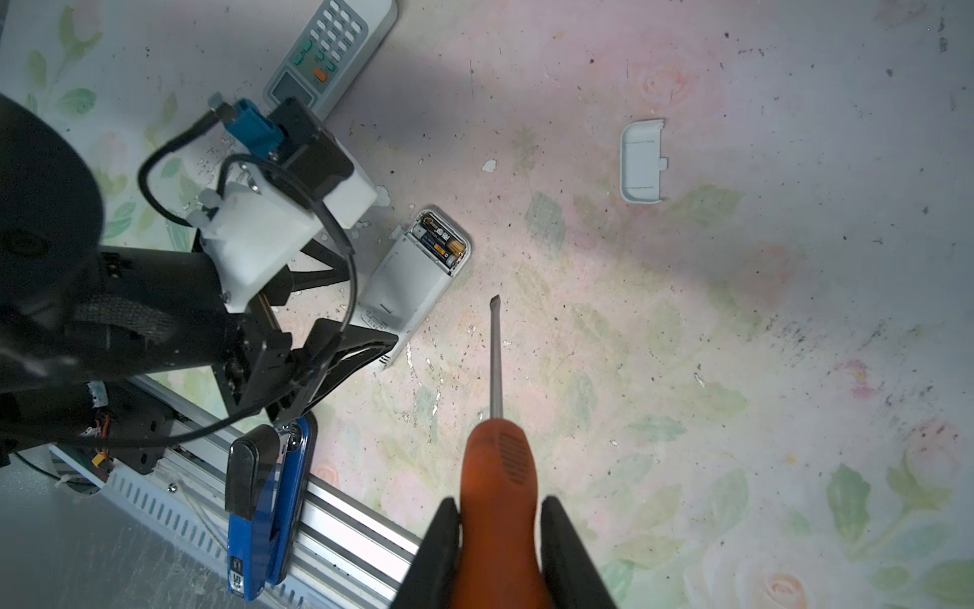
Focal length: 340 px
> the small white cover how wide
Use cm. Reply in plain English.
Approximately 3.4 cm.
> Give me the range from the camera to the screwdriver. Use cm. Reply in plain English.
Looks like 9.8 cm.
